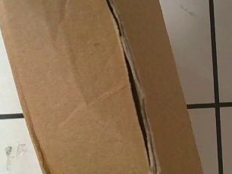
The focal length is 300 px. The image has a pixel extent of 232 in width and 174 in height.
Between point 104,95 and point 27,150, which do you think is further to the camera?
point 27,150

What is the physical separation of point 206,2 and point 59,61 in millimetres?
200

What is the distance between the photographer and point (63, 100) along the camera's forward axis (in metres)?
0.094

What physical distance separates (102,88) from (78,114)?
0.011 metres

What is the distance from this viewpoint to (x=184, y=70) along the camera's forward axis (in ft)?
0.825

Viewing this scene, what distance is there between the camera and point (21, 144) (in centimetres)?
24.3

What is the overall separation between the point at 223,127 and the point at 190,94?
40 millimetres

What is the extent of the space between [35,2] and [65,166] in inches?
2.05

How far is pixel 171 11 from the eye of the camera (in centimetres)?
25.5

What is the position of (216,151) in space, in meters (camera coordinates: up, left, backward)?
(-0.055, -0.086, -0.247)

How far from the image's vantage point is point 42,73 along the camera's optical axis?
0.096 metres

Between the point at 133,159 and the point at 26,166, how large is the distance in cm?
17.8

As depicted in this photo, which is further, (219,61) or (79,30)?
(219,61)

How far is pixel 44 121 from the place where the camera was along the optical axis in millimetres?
96

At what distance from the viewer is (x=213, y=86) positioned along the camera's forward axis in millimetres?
251

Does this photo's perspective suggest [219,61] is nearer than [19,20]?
No

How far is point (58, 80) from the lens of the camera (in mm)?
94

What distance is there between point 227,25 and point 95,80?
7.92 inches

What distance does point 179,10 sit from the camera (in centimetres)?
25.5

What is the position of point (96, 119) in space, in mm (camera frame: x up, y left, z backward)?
(-10, 6, -90)

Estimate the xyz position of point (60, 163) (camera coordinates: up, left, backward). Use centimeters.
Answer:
(-2.4, 1.7, -9.4)
